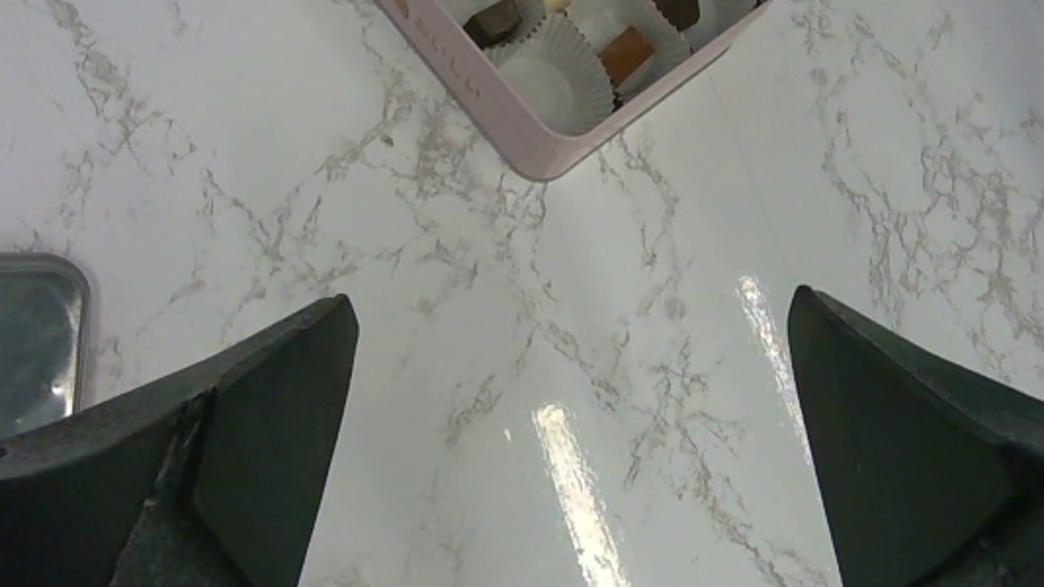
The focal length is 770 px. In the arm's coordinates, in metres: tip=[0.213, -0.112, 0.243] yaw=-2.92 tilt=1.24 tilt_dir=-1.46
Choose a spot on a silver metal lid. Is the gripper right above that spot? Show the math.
Silver metal lid: at (8, 331)
Going straight down, the gripper lands at: (426, 418)
Error right in the image ≈ -0.177 m
Error up in the image ≈ 0.031 m
Image right, in the arm's axes = (cos(yaw), sin(yaw)) = (cos(-2.92), sin(-2.92)) = (-0.976, -0.220)
Image up, in the arm's axes = (-sin(yaw), cos(yaw)) = (0.220, -0.976)
Move = error right · image right + error up · image up = -0.177 · (-0.976, -0.220) + 0.031 · (0.220, -0.976) = (0.180, 0.009) m
New position = tip + move = (0.213, -0.112) + (0.180, 0.009) = (0.393, -0.103) m
Distance to move = √(0.180² + 0.009²) = 0.180 m
Lined up (within 0.02 m)? 0.180 ≥ 0.02, so no
